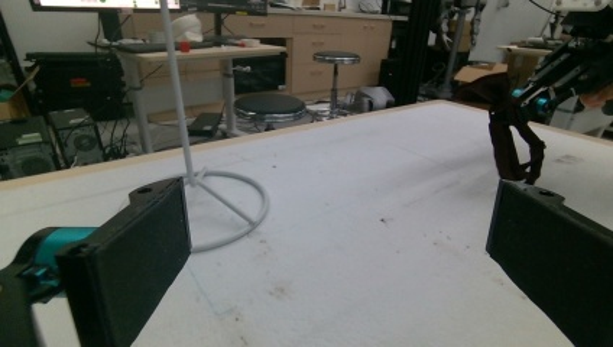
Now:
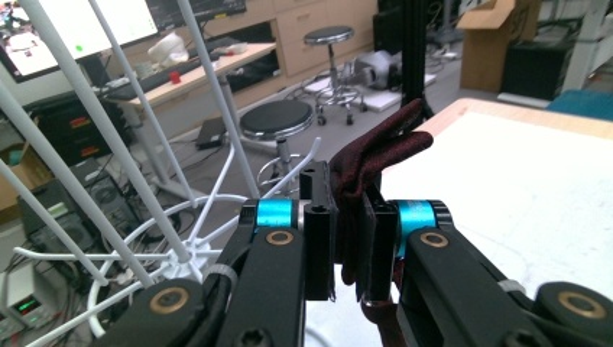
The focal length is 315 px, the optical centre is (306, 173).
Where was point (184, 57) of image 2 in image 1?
[198, 38]
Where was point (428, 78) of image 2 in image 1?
hidden
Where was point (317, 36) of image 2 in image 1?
[326, 55]
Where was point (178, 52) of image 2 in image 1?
[194, 33]
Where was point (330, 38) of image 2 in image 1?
[337, 58]
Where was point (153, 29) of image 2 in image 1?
[176, 5]
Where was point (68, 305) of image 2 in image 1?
hidden
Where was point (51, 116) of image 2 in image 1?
[53, 69]
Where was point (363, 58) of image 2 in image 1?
[364, 90]
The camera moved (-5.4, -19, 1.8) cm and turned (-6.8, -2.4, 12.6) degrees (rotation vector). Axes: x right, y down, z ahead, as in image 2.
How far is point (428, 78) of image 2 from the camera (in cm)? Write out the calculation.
Match in image 1: hidden, so can't triangulate
Estimated depth: about 260.9 cm
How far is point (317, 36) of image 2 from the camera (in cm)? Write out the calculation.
Match in image 1: (326, 55)
Lens distortion: small
With the camera's turn undone = (326, 55) rotated by (6.8, 2.4, -12.6) degrees = (309, 7)
Parallax in y = 7 - 36 = -29 px
Pixels from centre = 7 - 173 = -166 px
Depth = (focal length * move down - pixels from centre * move ahead) / parallax = (315 * (-19) - (-166) * 1.8) / (-29) = (-5985 - (-298.8)) / (-29) = -5686.2 / (-29) = 196.1 cm
